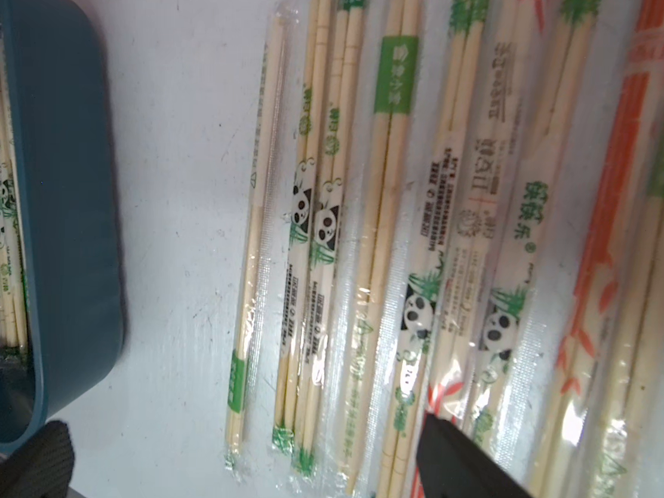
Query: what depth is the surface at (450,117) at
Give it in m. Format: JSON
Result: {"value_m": 0.159}
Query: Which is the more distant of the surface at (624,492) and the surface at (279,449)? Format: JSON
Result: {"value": "surface at (279,449)"}
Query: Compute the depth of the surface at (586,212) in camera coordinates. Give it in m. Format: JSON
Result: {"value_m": 0.154}
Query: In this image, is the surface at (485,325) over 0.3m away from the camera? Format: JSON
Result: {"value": false}
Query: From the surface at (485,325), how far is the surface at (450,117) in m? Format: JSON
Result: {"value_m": 0.074}
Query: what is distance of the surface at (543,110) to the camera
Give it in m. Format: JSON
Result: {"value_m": 0.151}
